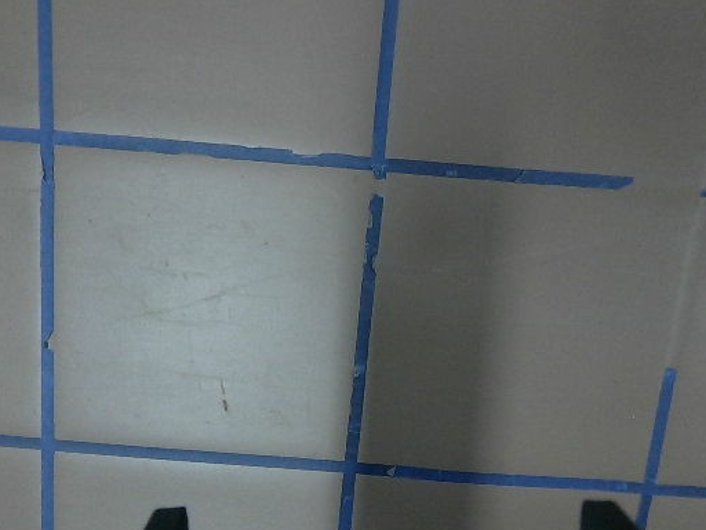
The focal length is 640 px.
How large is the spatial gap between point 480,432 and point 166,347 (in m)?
0.26

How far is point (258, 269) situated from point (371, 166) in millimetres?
114

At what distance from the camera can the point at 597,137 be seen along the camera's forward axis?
47.2cm

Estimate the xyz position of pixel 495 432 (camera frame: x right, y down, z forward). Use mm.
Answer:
(114, 134, 509)

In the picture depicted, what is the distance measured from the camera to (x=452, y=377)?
0.50 meters

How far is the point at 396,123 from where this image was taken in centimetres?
46.5

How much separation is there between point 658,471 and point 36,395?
0.50 m

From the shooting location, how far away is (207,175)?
0.47m

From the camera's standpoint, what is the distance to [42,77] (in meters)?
0.45

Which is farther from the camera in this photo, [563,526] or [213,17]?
[563,526]

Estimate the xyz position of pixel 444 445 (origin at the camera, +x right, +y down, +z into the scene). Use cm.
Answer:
(7.3, 14.4, 51.0)

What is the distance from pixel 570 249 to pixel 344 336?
7.19 inches

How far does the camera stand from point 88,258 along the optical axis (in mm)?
474

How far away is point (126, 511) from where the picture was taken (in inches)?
20.11

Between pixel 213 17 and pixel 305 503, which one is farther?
pixel 305 503

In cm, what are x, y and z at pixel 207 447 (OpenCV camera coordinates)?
(-11.7, 14.6, 50.4)

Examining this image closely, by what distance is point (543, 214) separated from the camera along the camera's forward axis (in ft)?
1.57

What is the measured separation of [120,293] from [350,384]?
190 mm

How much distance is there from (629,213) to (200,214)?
0.32 m

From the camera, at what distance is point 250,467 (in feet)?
1.67
